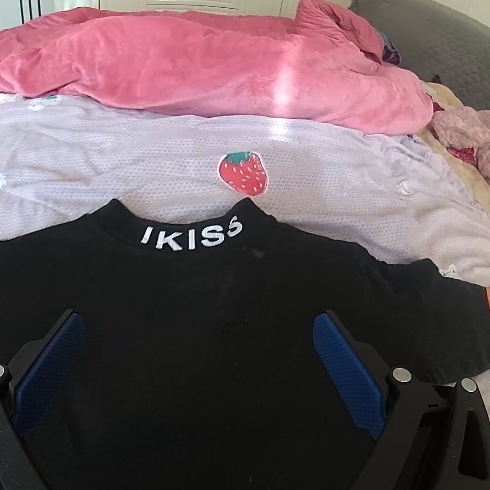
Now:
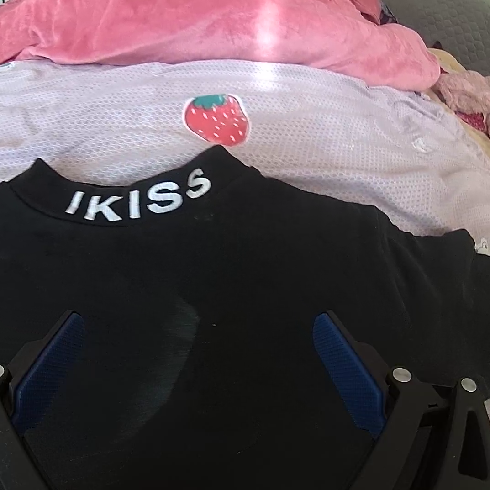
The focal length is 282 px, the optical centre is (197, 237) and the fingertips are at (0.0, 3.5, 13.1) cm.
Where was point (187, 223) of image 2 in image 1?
[227, 254]
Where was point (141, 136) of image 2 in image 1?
[188, 185]
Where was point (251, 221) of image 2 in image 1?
[270, 254]
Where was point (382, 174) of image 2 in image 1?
[365, 217]
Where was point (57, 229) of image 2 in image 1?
[133, 254]
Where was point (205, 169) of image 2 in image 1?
[239, 216]
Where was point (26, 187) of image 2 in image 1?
[106, 221]
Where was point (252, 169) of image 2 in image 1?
[270, 217]
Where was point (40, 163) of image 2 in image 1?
[116, 202]
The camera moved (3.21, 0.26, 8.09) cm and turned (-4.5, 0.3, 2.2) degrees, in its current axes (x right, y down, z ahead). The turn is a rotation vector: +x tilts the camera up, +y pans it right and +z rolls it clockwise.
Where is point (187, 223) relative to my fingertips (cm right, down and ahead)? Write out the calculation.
Same point in image 1: (227, 254)
Lens distortion: small
Corrected for the turn = (227, 254) rotated by (4.5, -0.3, -2.2) degrees = (226, 231)
Shift in x = 226 - 187 = 39 px
Pixels from centre = 226 - 197 = 29 px
Depth = (focal length * move right - pixels from centre * move ahead) / shift = (282 * 3.21 - 29 * 8.09) / 39 = (905.22 - 234.61) / 39 = 670.61 / 39 = 17.2 cm
Right of the camera = (x - centre x) * depth / focal length = (187 - 197) * 17.2 / 282 = -0.6 cm
Down from the camera = (y - centre y) * depth / focal length = (223 - 237) * 17.2 / 282 = -0.9 cm
Offset = (right, down, depth) - fingertips = (-0.6, -0.9, 17.2) - (0.0, 3.5, 13.1) = (-0.6, -4.4, 4.1) cm
If I closed now, would that point be between the fingertips? no
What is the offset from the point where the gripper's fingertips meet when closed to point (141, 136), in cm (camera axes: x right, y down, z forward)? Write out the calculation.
Same point in image 1: (188, 185)
Lens distortion: too large to triangulate
Depth ≈ 21.7 cm
Right of the camera ≈ -4.6 cm
Down from the camera ≈ -8.2 cm
Offset = (right, down, depth) - fingertips = (-4.6, -8.2, 21.7) - (0.0, 3.5, 13.1) = (-4.6, -11.7, 8.6) cm
If I closed now, would that point be between the fingertips? no
